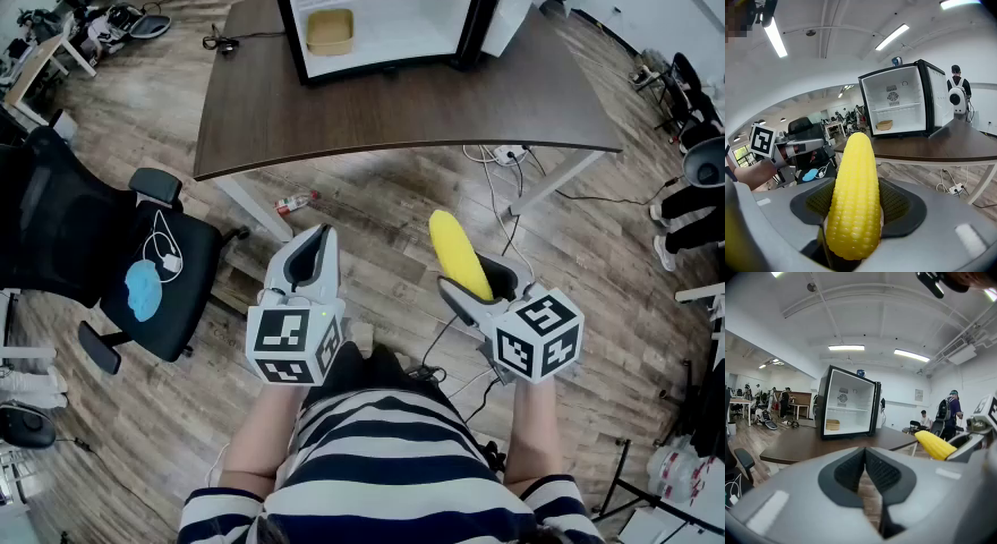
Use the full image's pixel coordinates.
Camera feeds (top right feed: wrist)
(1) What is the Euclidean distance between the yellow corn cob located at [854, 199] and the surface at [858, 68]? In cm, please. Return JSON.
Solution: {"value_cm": 416.6}
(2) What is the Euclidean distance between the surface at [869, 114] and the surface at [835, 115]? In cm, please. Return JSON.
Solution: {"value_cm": 472.0}
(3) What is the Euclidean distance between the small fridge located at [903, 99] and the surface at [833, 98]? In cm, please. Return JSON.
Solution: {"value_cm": 493.6}
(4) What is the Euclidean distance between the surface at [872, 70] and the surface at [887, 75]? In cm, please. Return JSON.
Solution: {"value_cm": 394.2}
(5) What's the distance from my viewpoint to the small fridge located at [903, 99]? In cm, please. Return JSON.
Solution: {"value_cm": 63.3}
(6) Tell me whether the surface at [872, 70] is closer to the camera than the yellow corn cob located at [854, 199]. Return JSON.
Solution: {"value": false}
